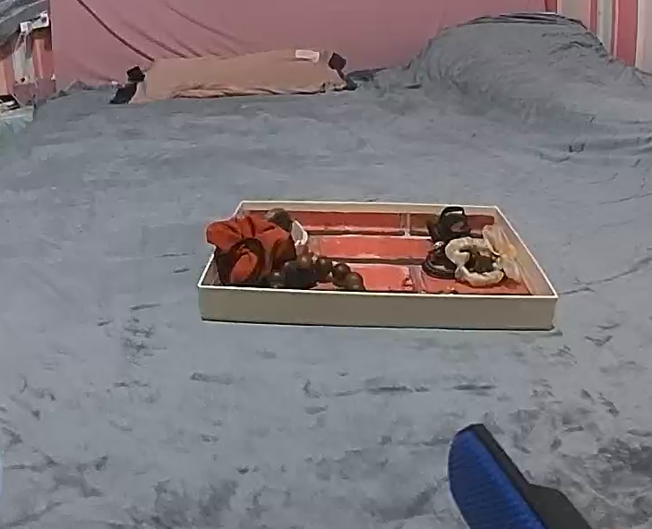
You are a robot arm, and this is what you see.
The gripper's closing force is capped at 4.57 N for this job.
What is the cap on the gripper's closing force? 4.57 N
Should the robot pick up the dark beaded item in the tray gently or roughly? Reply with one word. Gently
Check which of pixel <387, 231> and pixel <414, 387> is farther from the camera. pixel <387, 231>
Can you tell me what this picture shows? A shallow white-edged tray holding a few small accessories, including a reddish scrunchie-like item and dark beads, sits on a grey-blue fuzzy cover, with a pinkish cushion-like object and a rumpled mound behind it.
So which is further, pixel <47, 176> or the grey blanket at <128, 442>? pixel <47, 176>
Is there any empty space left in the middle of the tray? Yes, the middle of the tray is mostly clear.
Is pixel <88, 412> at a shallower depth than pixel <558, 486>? no
